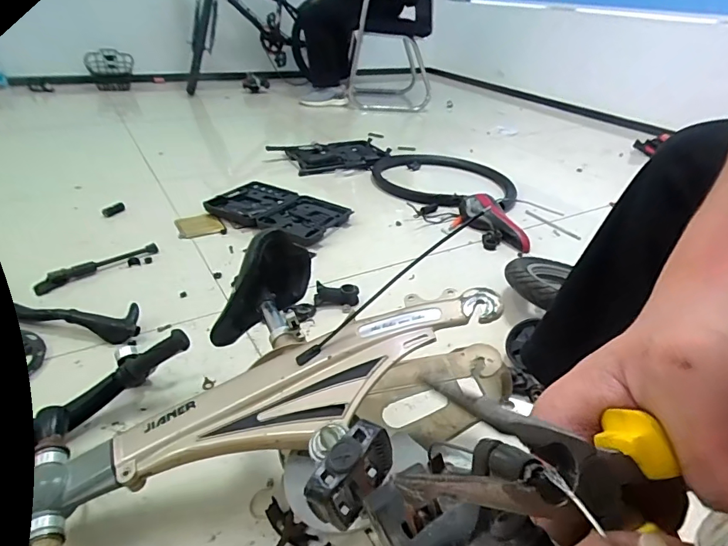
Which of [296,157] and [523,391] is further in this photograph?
[296,157]

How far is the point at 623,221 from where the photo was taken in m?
0.347

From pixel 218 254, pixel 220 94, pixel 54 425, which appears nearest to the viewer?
pixel 54 425

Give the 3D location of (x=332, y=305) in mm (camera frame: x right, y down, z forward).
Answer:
(-70, 72, 996)

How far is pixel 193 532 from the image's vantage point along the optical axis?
58.3cm

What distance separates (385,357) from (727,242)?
0.393m

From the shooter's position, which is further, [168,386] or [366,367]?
[168,386]

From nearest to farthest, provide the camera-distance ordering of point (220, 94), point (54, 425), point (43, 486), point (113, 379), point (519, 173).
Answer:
1. point (43, 486)
2. point (54, 425)
3. point (113, 379)
4. point (519, 173)
5. point (220, 94)

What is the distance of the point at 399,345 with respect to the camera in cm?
53.6

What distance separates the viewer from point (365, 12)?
252.1 centimetres

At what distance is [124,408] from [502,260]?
0.964m

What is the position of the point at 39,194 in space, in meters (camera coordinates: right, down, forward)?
(-0.956, -0.233, 1.335)

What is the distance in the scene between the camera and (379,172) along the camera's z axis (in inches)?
68.78

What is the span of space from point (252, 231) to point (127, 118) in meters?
1.652

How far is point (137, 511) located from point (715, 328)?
2.257 feet

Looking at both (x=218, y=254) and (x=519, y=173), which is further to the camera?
(x=519, y=173)

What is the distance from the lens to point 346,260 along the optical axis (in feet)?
3.853

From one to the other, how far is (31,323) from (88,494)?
0.495 metres

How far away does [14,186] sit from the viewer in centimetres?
133.4

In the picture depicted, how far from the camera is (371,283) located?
1.106m

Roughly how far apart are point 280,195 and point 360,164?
0.474 m

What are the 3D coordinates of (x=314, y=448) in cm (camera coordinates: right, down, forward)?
(-5.2, 18.7, 48.1)

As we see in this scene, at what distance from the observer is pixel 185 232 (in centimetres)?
124.3
